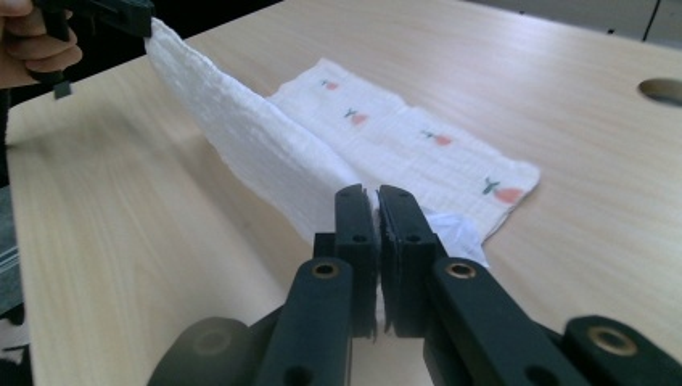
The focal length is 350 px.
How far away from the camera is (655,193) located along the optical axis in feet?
0.776

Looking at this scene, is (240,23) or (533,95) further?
(240,23)

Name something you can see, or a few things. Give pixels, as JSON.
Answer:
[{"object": "cloth", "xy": [336, 145]}]

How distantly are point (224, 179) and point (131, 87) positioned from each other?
0.849 feet

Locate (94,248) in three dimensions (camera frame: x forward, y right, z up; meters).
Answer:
(0.262, -0.186, -0.042)

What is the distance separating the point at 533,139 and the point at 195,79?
0.261 m

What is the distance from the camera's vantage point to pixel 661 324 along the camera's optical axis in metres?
0.180

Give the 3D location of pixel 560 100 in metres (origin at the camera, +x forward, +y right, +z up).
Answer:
(0.319, 0.202, 0.085)

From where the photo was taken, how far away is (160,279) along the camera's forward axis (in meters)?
0.236

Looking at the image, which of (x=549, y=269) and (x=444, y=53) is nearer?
(x=549, y=269)

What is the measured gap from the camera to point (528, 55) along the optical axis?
38.1 centimetres

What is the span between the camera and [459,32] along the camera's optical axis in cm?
44.0

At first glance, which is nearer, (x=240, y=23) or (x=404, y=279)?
(x=404, y=279)

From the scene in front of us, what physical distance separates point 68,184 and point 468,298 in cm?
38.0

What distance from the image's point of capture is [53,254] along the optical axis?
0.861 feet

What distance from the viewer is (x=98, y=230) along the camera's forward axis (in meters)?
0.275

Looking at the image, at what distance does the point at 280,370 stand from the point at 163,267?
0.750 ft

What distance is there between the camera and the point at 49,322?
0.223m
